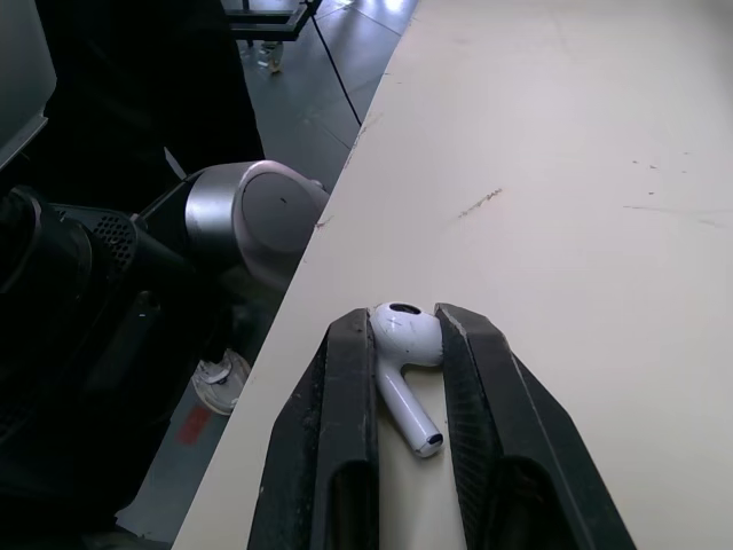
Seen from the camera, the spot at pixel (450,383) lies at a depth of 8.5 cm.
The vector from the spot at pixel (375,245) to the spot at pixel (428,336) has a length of 4.5 cm.
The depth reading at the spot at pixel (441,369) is 9.8 cm.
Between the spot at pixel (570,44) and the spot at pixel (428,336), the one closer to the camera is the spot at pixel (428,336).
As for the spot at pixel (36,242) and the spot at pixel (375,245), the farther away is the spot at pixel (36,242).
